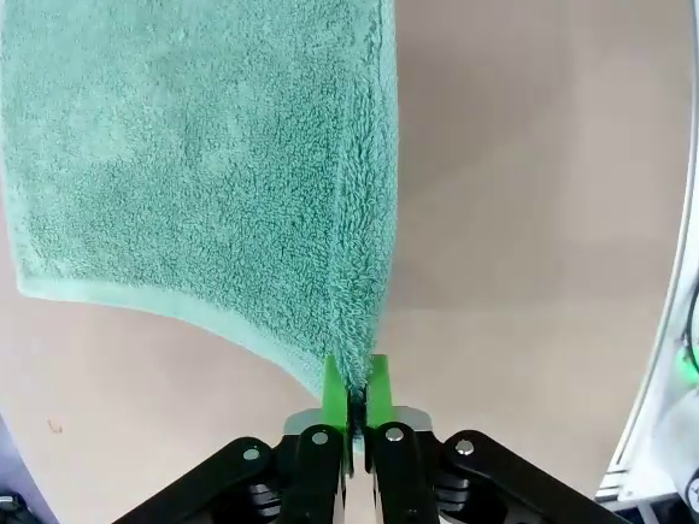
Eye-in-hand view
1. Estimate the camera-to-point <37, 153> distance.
24.7 cm
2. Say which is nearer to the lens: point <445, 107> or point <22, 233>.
Point <445, 107>
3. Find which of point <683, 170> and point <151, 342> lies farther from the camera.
Point <151, 342>
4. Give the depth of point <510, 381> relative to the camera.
25.6 cm
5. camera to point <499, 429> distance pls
26.9 cm
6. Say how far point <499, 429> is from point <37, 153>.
37.3 cm
